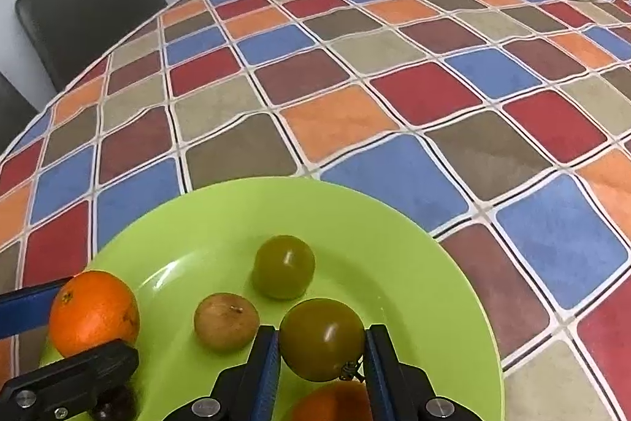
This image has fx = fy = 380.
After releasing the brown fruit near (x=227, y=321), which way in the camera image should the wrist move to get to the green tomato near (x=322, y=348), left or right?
right

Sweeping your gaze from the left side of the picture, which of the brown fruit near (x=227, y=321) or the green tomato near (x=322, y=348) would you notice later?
the green tomato

